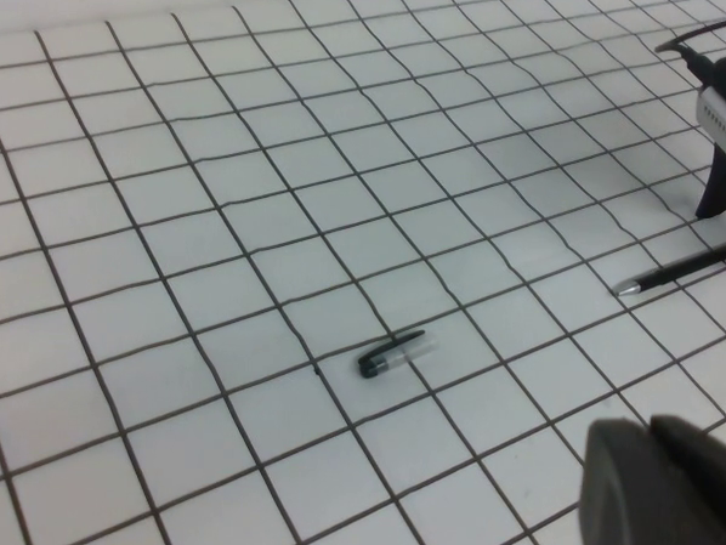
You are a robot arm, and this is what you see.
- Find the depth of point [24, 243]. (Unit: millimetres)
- Maybe 415 millimetres.
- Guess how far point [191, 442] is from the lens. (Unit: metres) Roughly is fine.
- Around 0.35 metres.
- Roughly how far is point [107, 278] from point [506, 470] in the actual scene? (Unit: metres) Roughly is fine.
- 0.24 metres
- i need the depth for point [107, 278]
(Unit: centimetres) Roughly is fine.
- The depth is 41 centimetres.
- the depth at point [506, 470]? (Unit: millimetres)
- It's about 376 millimetres away.
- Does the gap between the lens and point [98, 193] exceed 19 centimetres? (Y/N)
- Y.
